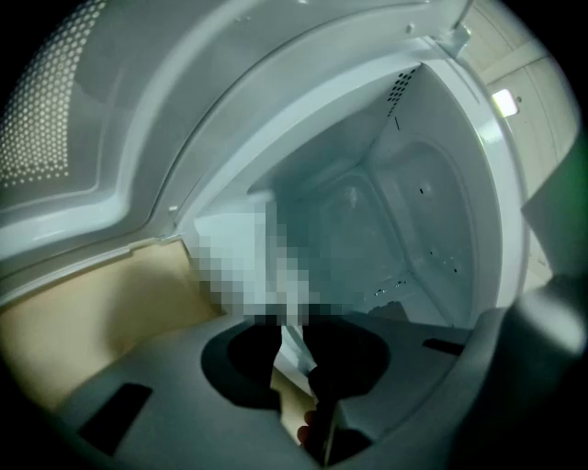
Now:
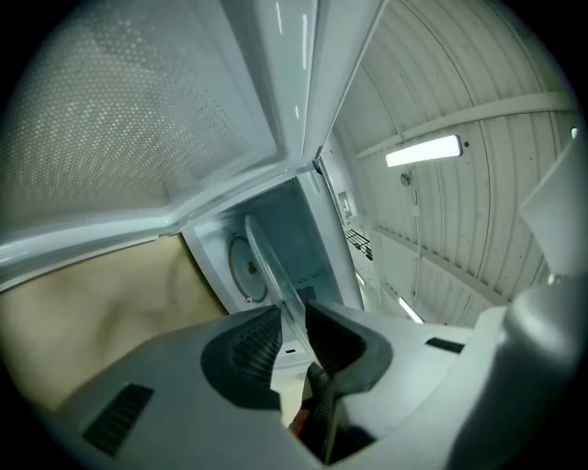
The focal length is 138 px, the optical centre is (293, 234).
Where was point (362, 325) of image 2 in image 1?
on the gripper
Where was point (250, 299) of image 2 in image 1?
hidden
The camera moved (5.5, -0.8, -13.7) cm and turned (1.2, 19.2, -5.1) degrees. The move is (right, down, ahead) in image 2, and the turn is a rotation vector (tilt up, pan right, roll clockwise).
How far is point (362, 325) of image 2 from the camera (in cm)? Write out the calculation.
Same point in image 1: it moves with the camera, so can't triangulate
Depth by eye: about 5.8 cm
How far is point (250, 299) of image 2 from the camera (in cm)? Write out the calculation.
Same point in image 1: hidden, so can't triangulate
Depth by eye: about 27.7 cm
